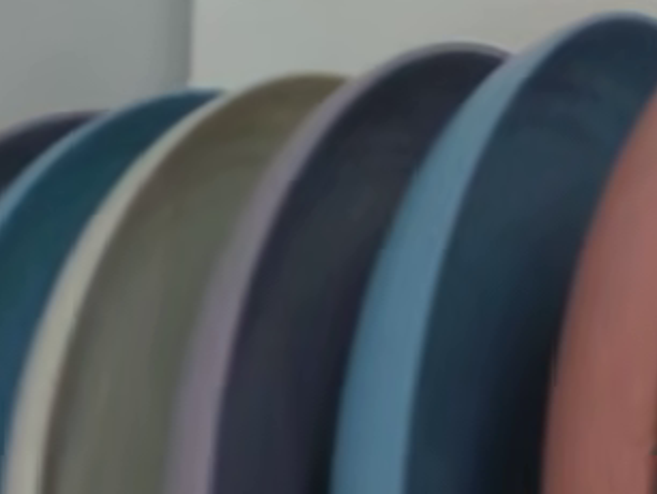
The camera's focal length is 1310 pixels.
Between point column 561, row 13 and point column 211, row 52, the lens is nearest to point column 561, row 13.
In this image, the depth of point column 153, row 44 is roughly 47.3 centimetres.
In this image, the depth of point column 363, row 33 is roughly 45.6 centimetres.
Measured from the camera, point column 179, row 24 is 48.4 centimetres away.
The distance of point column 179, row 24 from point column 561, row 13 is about 14.5 centimetres.
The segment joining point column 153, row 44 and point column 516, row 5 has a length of 13.2 centimetres.
